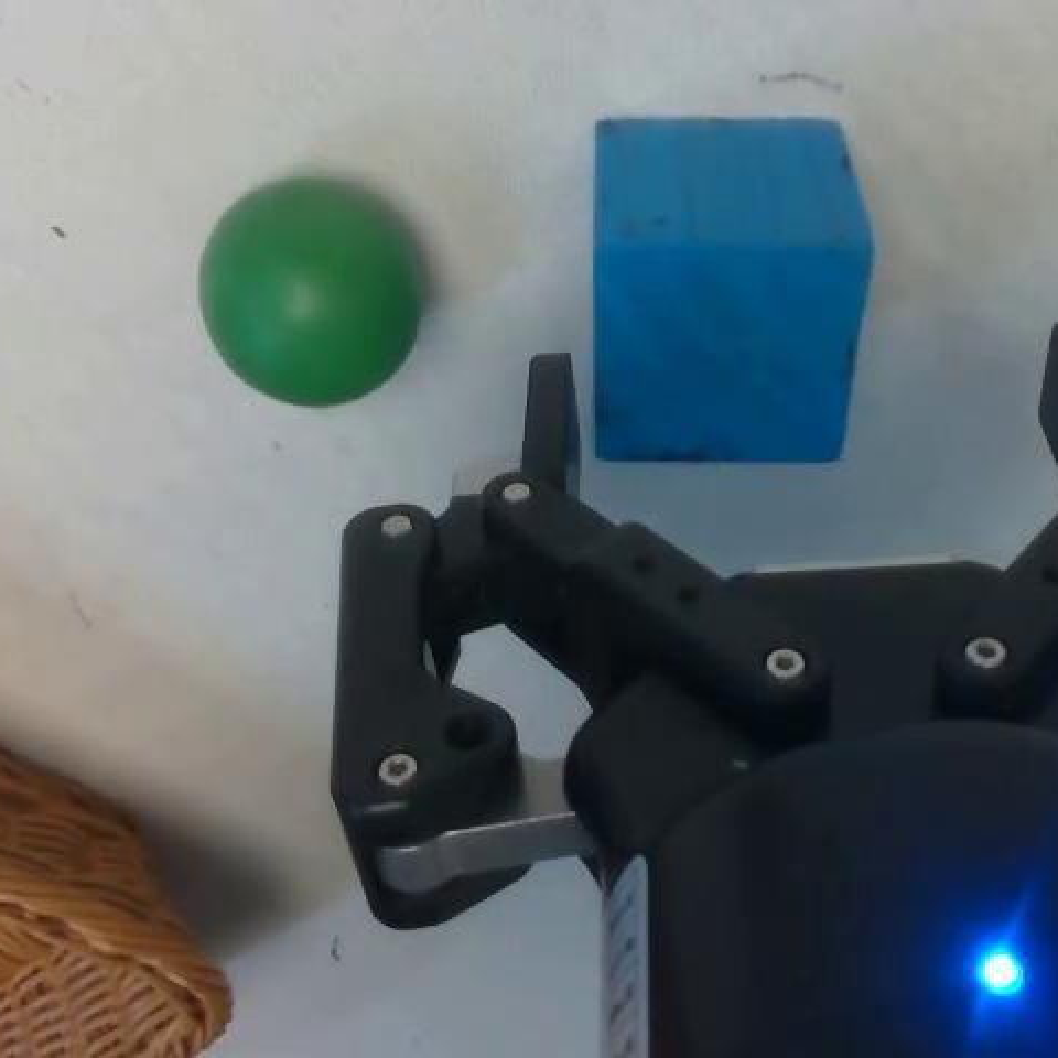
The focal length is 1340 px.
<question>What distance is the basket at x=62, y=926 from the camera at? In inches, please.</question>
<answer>Approximately 14 inches</answer>
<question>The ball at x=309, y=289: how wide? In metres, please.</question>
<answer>Approximately 0.04 metres</answer>
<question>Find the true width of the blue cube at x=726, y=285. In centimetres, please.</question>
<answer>Approximately 5 centimetres</answer>
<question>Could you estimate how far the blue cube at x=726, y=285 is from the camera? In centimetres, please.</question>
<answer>Approximately 24 centimetres</answer>
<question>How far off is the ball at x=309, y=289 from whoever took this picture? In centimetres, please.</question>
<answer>Approximately 25 centimetres</answer>
